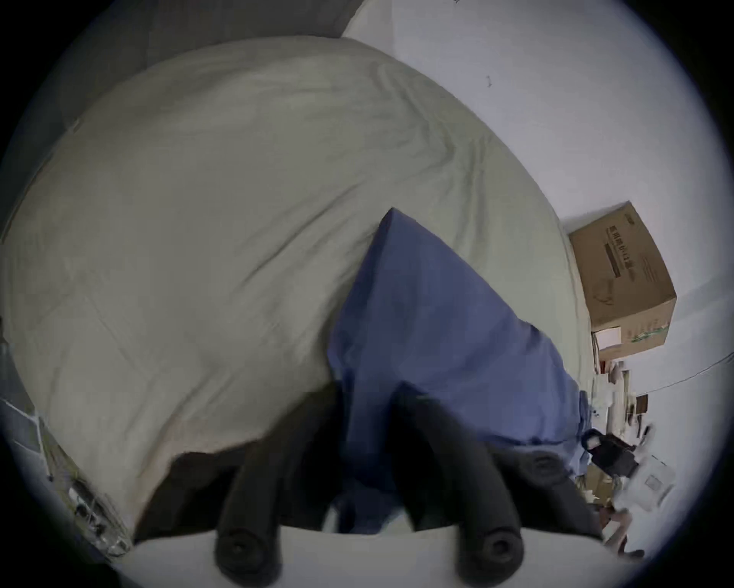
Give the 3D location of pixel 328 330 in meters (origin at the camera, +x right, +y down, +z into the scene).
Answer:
(-0.018, 0.017, 0.102)

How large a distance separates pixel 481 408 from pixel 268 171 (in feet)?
0.70

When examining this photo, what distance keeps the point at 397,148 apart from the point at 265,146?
121mm

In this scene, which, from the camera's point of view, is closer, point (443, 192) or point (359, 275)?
point (359, 275)

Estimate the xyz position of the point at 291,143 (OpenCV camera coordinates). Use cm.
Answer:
(-5.2, -10.4, 12.0)

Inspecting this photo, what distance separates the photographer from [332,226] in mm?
117

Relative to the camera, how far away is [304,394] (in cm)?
8.7

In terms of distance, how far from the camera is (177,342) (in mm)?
66

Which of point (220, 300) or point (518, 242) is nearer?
point (220, 300)

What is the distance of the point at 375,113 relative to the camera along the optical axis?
183 millimetres

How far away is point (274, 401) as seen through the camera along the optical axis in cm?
8.0

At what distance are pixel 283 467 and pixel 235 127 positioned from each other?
0.617 feet

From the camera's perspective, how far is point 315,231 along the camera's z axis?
0.11 m

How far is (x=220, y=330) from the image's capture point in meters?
0.08

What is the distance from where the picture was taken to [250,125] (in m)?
0.11

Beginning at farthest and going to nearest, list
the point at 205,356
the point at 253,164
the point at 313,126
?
the point at 313,126 > the point at 253,164 > the point at 205,356

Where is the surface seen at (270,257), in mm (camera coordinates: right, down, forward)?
(-46, -18, 96)

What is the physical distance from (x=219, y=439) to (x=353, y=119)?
24.9 centimetres

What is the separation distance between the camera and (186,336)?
6.9cm

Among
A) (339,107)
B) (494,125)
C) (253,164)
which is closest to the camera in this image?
(253,164)

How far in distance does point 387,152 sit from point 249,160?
0.12 m

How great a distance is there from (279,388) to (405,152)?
0.700 feet
